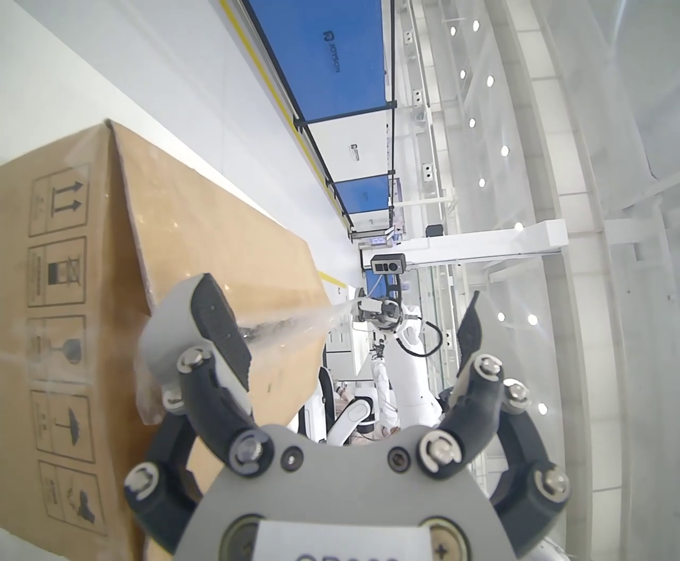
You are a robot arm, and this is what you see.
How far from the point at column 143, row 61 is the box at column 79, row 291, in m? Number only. 1.45
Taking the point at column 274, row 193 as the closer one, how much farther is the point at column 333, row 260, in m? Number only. 2.14
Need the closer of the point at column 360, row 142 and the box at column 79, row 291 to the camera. box at column 79, row 291
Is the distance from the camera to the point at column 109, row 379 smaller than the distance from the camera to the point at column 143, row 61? yes
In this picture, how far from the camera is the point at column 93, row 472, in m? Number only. 0.11
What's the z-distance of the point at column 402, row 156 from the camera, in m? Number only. 5.86
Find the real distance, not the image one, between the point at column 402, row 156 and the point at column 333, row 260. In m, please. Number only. 3.32
